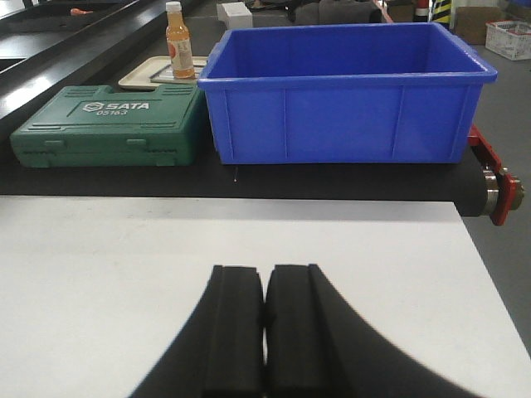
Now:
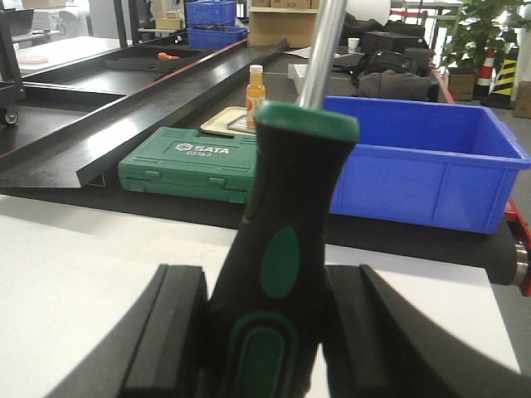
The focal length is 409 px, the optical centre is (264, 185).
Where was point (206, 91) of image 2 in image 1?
[120, 41]
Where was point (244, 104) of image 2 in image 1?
[167, 52]
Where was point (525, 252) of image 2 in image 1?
[494, 177]
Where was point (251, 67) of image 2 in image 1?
[167, 5]
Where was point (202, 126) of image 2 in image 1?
[119, 82]
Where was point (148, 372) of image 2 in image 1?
on the gripper
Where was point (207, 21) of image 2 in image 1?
out of view
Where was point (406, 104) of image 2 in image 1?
[348, 27]
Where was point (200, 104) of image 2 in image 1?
[115, 56]
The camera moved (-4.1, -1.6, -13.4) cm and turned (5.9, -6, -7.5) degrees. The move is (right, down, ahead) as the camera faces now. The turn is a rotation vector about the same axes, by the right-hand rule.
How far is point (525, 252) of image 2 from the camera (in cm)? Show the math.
Same point in image 1: (494, 177)
Lens distortion: small
Without the rotation = (494, 177) rotated by (-5.9, 6, 7.5) degrees = (552, 255)
Shift in x = 552 - 525 = 27 px
Pixels from centre = 552 - 264 = 288 px
Depth = (focal length · move right - pixels from centre · move ahead) / shift = (409 · (-4.1) - 288 · (-13.4)) / 27 = (-1676.9 - (-3859.2)) / 27 = 2182.3 / 27 = 80.8 cm
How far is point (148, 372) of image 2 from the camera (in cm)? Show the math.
Same point in image 1: it moves with the camera, so can't triangulate
Depth by eye ≈ 7.0 cm
